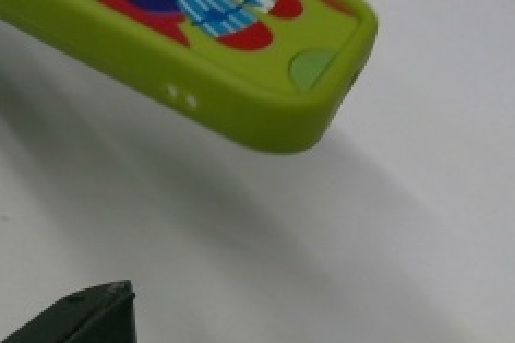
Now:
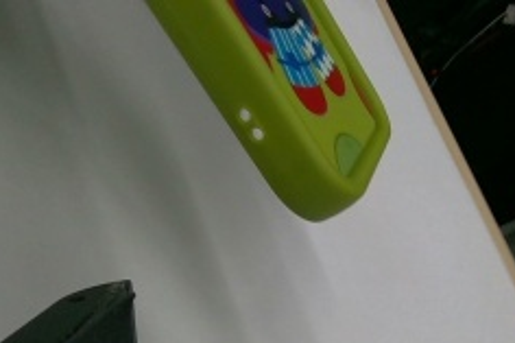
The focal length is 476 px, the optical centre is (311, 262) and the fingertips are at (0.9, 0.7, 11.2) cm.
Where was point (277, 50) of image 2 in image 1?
[191, 14]
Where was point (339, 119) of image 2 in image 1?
[294, 40]
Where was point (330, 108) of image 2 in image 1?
[278, 35]
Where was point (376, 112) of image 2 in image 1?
[354, 9]
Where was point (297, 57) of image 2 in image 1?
[222, 9]
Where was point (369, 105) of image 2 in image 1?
[344, 7]
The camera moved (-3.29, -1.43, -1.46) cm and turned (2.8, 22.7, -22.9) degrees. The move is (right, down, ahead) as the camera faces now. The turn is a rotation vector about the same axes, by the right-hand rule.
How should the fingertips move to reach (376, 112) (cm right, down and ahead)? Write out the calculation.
Match in image 1: (354, 9)
Lens distortion: small
Corrected for the turn = (354, 9) rotated by (-2.8, -22.7, 22.9) degrees = (259, 36)
Disparity in x = 259 − 376 = -117 px
Pixels from centre = 259 − 311 = -52 px
Depth = (focal length × move right − pixels from centre × move ahead) / disparity = (476 × (-3.29) − (-52) × (-1.46)) / (-117) = (-1566.04 − 75.92) / (-117) = -1641.96 / (-117) = 14.0 cm
Right of the camera = (x − centre x) × depth / focal length = (376 − 311) × 14.0 / 476 = 1.9 cm
Down from the camera = (y − centre y) × depth / focal length = (112 − 262) × 14.0 / 476 = -4.4 cm
From the fingertips = (right, down, depth) − fingertips = (1.9, -4.4, 14.0) − (0.9, 0.7, 11.2) = (1.0, -5.1, 2.8) cm
Between the fingers? no
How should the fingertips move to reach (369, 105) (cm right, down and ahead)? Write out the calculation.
Match in image 1: (344, 7)
Lens distortion: small
Corrected for the turn = (344, 7) rotated by (-2.8, -22.7, 22.9) degrees = (251, 29)
Disparity in x = 251 − 369 = -118 px
Pixels from centre = 251 − 311 = -60 px
Depth = (focal length × move right − pixels from centre × move ahead) / disparity = (476 × (-3.29) − (-60) × (-1.46)) / (-118) = (-1566.04 − 87.6) / (-118) = -1653.64 / (-118) = 14.0 cm
Right of the camera = (x − centre x) × depth / focal length = (369 − 311) × 14.0 / 476 = 1.7 cm
Down from the camera = (y − centre y) × depth / focal length = (105 − 262) × 14.0 / 476 = -4.6 cm
From the fingertips = (right, down, depth) − fingertips = (1.7, -4.6, 14.0) − (0.9, 0.7, 11.2) = (0.8, -5.3, 2.8) cm
Between the fingers? no
